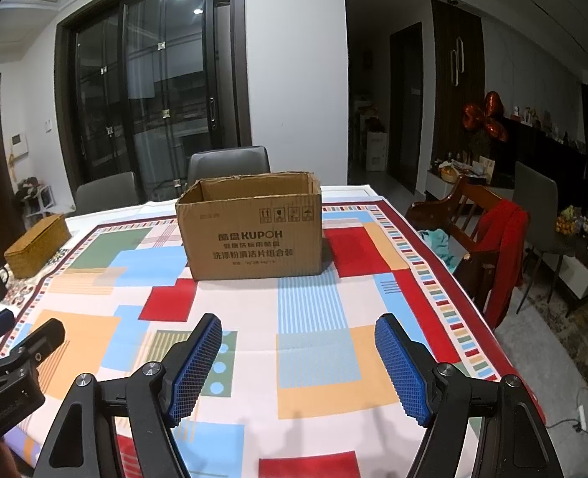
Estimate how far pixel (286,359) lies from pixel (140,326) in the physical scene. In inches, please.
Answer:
About 9.6 inches.
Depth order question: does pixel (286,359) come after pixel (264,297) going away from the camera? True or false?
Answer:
False.
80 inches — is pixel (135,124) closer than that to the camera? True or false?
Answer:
True.
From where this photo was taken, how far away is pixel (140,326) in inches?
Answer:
About 13.8 inches.
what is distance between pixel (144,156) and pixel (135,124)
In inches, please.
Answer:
About 10.0 inches.
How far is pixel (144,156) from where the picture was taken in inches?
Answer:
About 62.1 inches.
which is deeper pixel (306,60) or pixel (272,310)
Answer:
Pixel (306,60).
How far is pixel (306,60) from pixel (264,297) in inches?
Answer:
About 55.5 inches.
